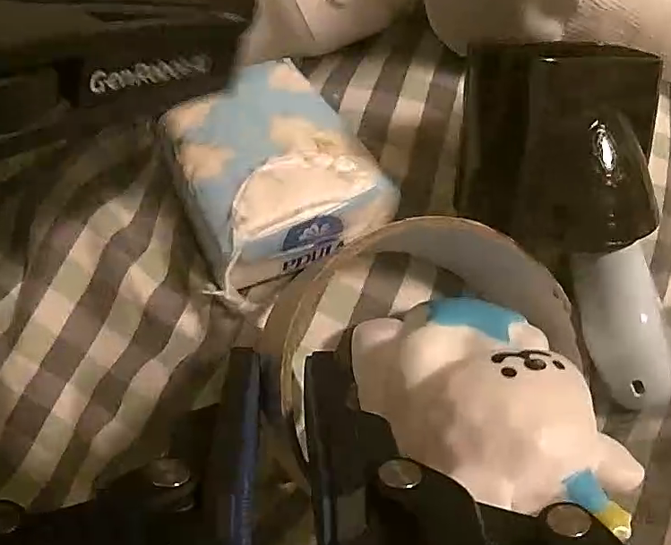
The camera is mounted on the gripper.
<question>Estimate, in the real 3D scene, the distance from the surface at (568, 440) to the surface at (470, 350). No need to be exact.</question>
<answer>roughly 3 centimeters</answer>
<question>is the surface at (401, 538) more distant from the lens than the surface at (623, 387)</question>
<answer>no</answer>
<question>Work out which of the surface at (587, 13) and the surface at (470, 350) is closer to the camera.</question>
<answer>Going with the surface at (470, 350).</answer>
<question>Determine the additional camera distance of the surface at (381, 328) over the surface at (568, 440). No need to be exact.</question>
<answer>The gap is 3 centimeters.</answer>
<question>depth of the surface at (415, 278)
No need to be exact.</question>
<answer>15 centimeters, roughly.</answer>
